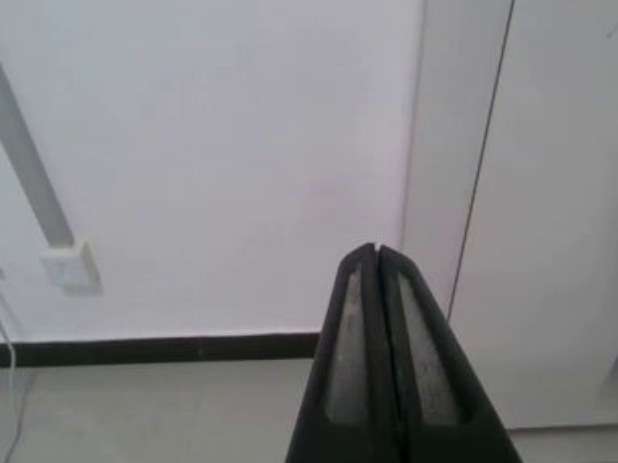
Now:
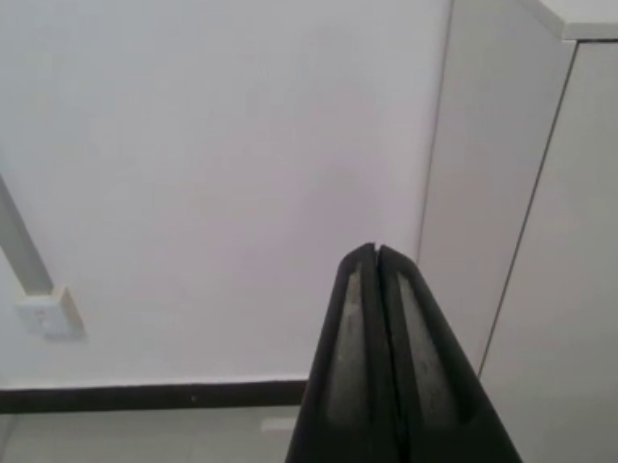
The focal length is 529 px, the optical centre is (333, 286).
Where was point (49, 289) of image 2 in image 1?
[70, 243]
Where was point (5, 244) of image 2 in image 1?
[34, 199]
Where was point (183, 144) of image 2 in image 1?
[193, 105]
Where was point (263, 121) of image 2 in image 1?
[264, 84]
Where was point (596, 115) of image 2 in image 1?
[534, 51]
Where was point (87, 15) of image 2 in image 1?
out of view
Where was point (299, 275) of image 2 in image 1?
[297, 228]
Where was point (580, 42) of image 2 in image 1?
out of view
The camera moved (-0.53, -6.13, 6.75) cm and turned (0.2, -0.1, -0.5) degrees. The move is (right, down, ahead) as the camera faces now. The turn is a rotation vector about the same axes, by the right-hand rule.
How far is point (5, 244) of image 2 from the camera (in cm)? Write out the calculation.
Same point in image 1: (34, 199)
Lens distortion: small
Corrected for the turn = (34, 199) rotated by (-0.2, 0.1, 0.5) degrees = (36, 198)
Shift in y = 198 - 244 = -46 px
Pixels from centre = 198 - 286 = -88 px
Depth = (focal length * move down - pixels from centre * move ahead) / shift = (529 * (-6.13) - (-88) * 6.75) / (-46) = (-3242.77 - (-594)) / (-46) = -2648.77 / (-46) = 57.6 cm
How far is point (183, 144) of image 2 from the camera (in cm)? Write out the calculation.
Same point in image 1: (193, 105)
Lens distortion: small
Corrected for the turn = (193, 105) rotated by (-0.2, 0.1, 0.5) degrees = (196, 106)
Shift in y = 106 - 144 = -38 px
Pixels from centre = 106 - 286 = -180 px
Depth = (focal length * move down - pixels from centre * move ahead) / shift = (529 * (-6.13) - (-180) * 6.75) / (-38) = (-3242.77 - (-1215)) / (-38) = -2027.77 / (-38) = 53.4 cm
